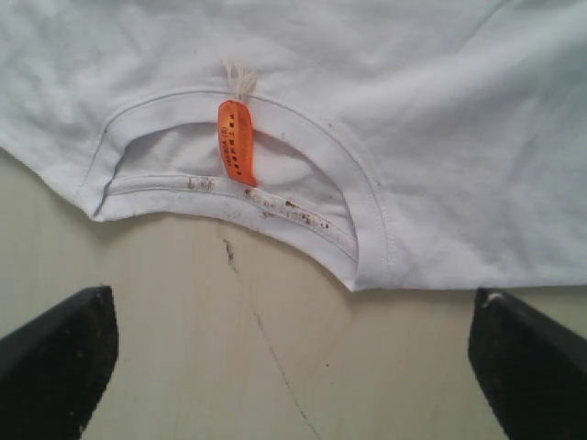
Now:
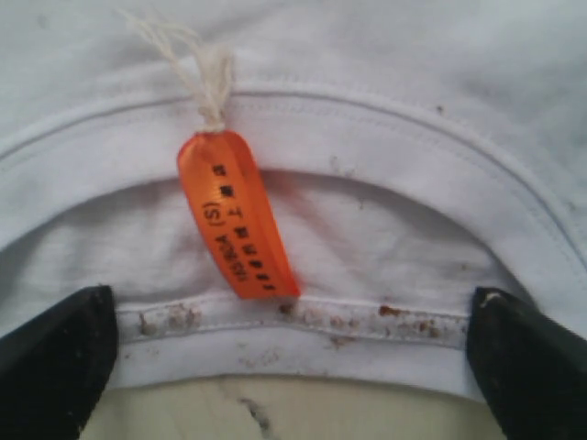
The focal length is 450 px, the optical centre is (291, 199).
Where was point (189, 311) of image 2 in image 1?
[209, 181]
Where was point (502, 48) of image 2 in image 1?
[358, 107]
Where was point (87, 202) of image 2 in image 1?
[187, 123]
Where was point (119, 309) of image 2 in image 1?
[184, 173]
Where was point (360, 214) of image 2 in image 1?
[290, 160]
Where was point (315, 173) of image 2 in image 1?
[276, 137]
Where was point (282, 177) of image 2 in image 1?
[262, 135]
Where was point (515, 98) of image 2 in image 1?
[360, 129]
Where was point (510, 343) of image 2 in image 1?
on the gripper
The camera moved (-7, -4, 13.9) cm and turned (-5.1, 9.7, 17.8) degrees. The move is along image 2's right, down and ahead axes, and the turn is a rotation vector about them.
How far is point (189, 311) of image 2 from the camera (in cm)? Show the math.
Same point in image 1: (209, 181)
Lens distortion: small
Without the rotation = (209, 181) rotated by (5.1, -9.7, -17.8) degrees = (119, 179)
Disparity in y = 179 - 311 = -132 px
Pixels from centre = 179 - 199 = -20 px
Depth = (focal length * move down - pixels from centre * move ahead) / disparity = (450 * (-4) - (-20) * 13.9) / (-132) = (-1800 - (-278)) / (-132) = -1522 / (-132) = 11.5 cm
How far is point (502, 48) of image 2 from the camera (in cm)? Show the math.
Same point in image 1: (358, 107)
Lens distortion: small
Without the rotation = (358, 107) rotated by (5.1, -9.7, -17.8) degrees = (245, 61)
Disparity in x = 245 - 502 = -257 px
Pixels from centre = 245 - 291 = -46 px
Depth = (focal length * move right - pixels from centre * move ahead) / disparity = (450 * (-7) - (-46) * 13.9) / (-257) = (-3150 - (-639.4)) / (-257) = -2510.6 / (-257) = 9.8 cm
